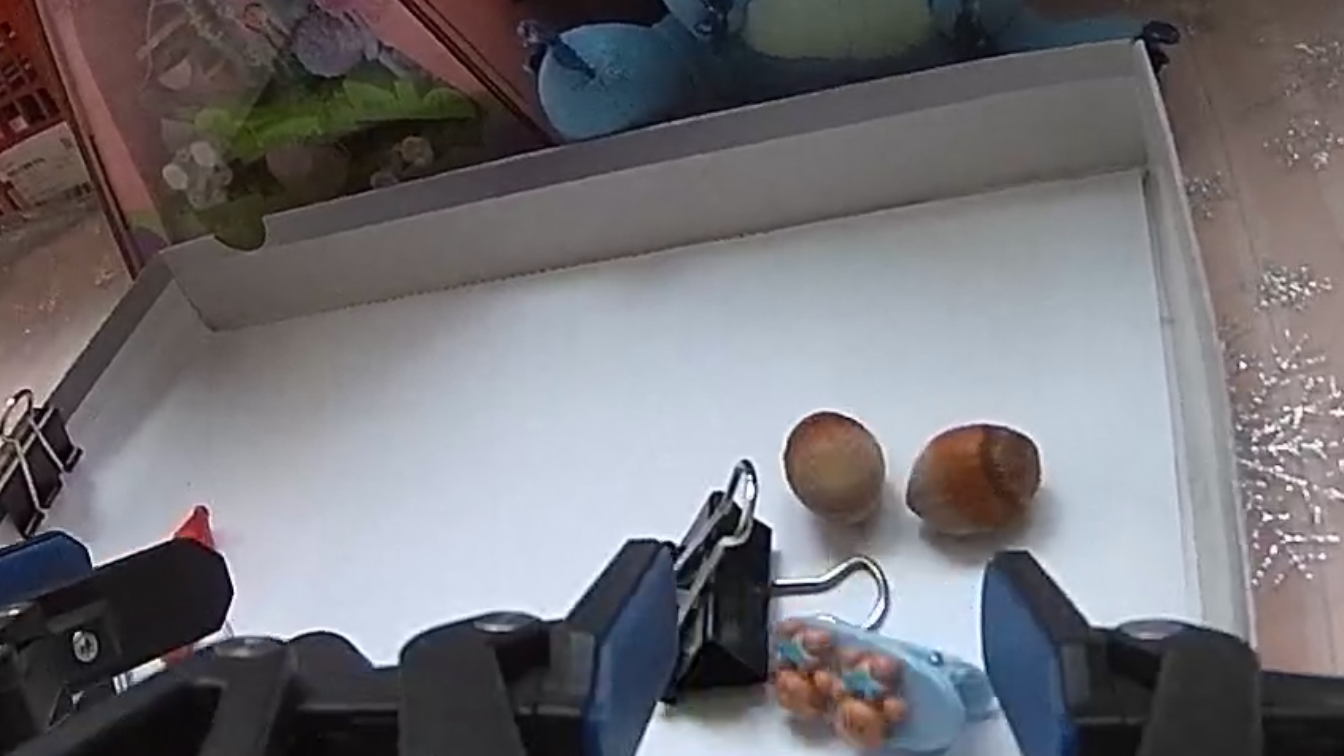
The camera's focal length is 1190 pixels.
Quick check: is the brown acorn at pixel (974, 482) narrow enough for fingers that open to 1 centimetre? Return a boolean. false
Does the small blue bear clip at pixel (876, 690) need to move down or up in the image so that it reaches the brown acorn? up
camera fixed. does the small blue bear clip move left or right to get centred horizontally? left
